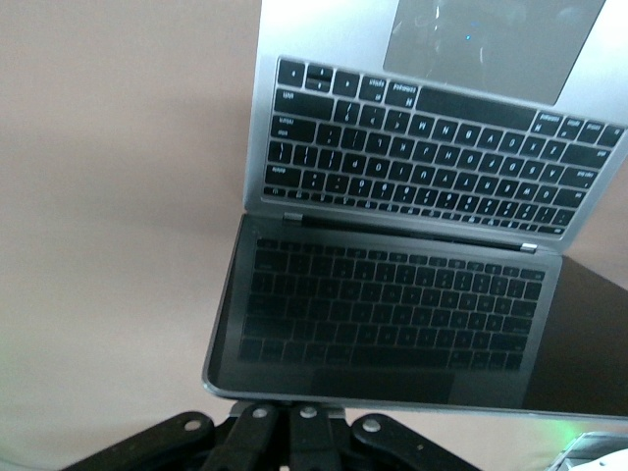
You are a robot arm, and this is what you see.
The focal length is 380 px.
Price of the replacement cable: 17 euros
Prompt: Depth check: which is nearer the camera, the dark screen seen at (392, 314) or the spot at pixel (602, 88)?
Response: dark screen seen at (392, 314)

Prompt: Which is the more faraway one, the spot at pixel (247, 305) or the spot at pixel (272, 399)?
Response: spot at pixel (247, 305)

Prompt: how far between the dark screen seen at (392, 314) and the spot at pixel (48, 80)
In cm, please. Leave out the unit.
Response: 26.7

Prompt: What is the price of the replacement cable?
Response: The replacement cable costs 17 euros.

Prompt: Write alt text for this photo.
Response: An open laptop, seen upside down on a pale surface, with its keyboard reflected in its dark screen.

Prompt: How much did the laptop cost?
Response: The photo can't show that.

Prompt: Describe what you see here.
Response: An open silver laptop with black keys appears upside down on a pale surface, with a black gripper at the bottom edge of the view.

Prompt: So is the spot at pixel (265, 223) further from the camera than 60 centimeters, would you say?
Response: No.

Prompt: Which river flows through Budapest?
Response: The Danube

